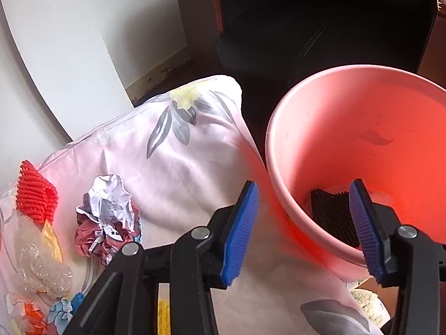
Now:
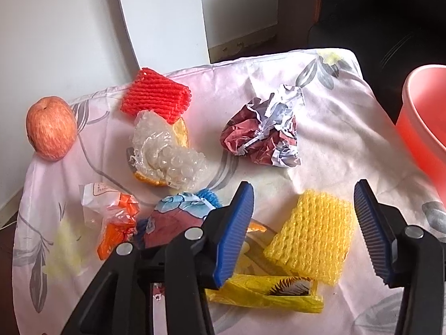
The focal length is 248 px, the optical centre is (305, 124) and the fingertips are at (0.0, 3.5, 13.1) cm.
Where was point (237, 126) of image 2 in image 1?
[79, 228]
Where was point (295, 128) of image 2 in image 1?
[138, 216]
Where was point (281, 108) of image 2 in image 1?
[107, 204]
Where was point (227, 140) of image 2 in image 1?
[77, 244]
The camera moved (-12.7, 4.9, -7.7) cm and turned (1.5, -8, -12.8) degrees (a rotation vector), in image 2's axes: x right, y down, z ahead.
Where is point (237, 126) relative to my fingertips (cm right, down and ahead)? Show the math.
Same point in image 1: (79, 228)
Lens distortion: too large to triangulate
Depth ≈ 23.4 cm
Right of the camera ≈ -6.6 cm
Down from the camera ≈ 0.2 cm
From the fingertips = (right, down, depth) − fingertips = (-6.6, 0.2, 23.4) − (0.0, 3.5, 13.1) = (-6.6, -3.3, 10.3) cm
Would the fingertips close on that exact spot? no
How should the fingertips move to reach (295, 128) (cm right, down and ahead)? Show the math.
Same point in image 1: (138, 216)
Lens distortion: too large to triangulate
Depth ≈ 26.7 cm
Right of the camera = (x − centre x) × depth / focal length = (295 − 305) × 26.7 / 248 = -1.1 cm
Down from the camera = (y − centre y) × depth / focal length = (128 − 124) × 26.7 / 248 = 0.4 cm
From the fingertips = (right, down, depth) − fingertips = (-1.1, 0.4, 26.7) − (0.0, 3.5, 13.1) = (-1.1, -3.1, 13.6) cm
Would the fingertips close on that exact spot? no
